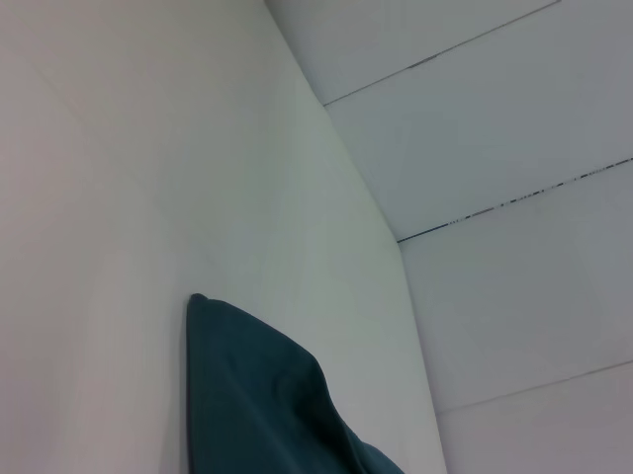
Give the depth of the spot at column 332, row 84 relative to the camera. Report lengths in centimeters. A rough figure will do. 96 cm or so.
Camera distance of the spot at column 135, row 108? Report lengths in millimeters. 391 mm from the camera.
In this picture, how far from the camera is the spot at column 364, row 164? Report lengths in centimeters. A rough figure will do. Depth: 107 cm.
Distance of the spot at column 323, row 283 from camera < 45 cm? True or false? False.
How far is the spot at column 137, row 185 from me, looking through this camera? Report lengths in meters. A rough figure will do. 0.36 m.
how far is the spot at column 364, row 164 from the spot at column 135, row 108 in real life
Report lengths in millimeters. Roughly 715 mm in a straight line.
